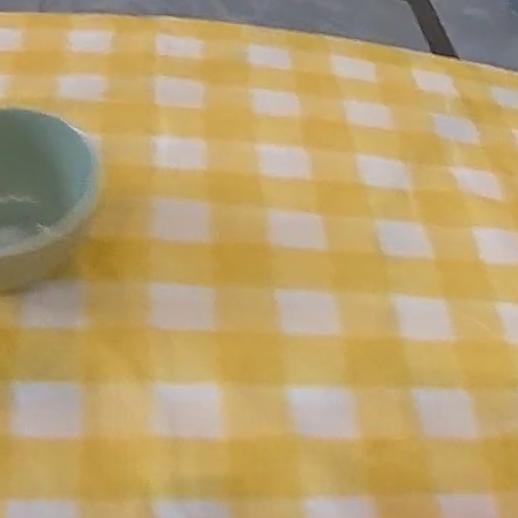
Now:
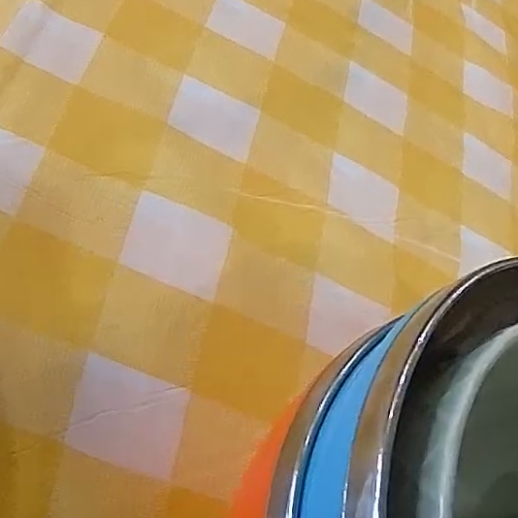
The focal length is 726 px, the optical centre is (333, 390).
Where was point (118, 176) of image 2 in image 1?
[284, 494]
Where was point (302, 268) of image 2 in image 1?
[426, 496]
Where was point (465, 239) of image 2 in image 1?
out of view
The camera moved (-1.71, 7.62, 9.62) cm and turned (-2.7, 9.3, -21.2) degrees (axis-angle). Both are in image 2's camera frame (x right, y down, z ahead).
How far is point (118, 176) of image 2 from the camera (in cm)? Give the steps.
Same point in image 1: (284, 494)
Lens distortion: too large to triangulate
Estimated depth ≈ 20.7 cm
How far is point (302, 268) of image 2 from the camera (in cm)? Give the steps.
Same point in image 1: (426, 496)
Lens distortion: small
With the camera's turn undone = (426, 496) rotated by (2.7, -9.3, 21.2) degrees = (272, 466)
Disparity in y = 466 − 268 = 198 px
Pixels from centre = 466 − 390 = 76 px
Depth = (focal length × move down − pixels from centre × move ahead) / disparity = (726 × 7.62 − 76 × 9.62) / 198 = (5532.12 − 731.12) / 198 = 4801 / 198 = 24.2 cm
